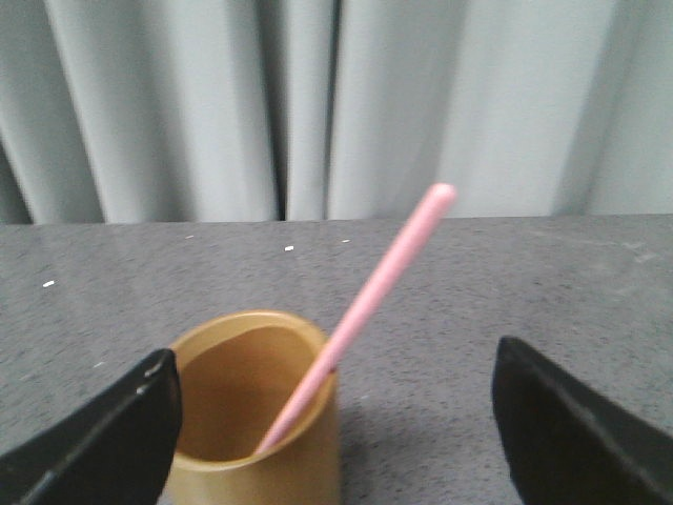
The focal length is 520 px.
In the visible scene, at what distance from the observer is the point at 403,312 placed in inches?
17.32

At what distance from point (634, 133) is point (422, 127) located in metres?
0.218

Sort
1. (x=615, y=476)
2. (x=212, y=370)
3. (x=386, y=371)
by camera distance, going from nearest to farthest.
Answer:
1. (x=615, y=476)
2. (x=212, y=370)
3. (x=386, y=371)

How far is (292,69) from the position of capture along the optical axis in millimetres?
474

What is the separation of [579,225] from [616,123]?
11.0 centimetres

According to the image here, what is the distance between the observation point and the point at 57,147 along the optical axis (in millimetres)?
547

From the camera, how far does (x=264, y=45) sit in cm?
49.1

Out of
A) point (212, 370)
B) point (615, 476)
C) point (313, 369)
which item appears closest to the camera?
point (615, 476)

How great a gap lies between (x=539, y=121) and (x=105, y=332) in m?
0.439

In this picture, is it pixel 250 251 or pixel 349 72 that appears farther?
pixel 250 251

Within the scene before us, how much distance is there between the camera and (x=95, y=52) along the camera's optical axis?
46.9 cm

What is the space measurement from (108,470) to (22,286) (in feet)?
1.558

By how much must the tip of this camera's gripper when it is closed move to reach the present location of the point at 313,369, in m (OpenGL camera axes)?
(-0.011, -0.023, -0.102)

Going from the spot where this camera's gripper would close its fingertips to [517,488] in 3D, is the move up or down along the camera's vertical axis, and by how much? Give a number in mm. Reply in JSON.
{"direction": "down", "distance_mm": 18}

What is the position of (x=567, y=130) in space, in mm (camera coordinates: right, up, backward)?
(225, 105, -501)

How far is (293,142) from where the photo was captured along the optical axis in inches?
20.27

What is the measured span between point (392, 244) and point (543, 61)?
21.7 cm

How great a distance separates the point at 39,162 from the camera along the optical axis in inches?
21.45

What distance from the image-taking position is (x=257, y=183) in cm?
53.9

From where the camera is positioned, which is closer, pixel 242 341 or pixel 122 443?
pixel 122 443

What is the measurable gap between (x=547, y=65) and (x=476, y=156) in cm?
11.1

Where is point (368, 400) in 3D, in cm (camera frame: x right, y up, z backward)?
(2.5, -11.3, -36.7)

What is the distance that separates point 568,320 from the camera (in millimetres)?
426

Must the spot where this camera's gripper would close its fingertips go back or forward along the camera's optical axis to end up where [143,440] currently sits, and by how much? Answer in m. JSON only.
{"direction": "back", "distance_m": 0.022}

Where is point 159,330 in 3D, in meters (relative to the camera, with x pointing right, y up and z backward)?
(-0.143, -0.075, -0.429)

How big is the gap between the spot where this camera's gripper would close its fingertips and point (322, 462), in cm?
11.7

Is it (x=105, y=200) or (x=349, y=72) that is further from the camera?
(x=105, y=200)
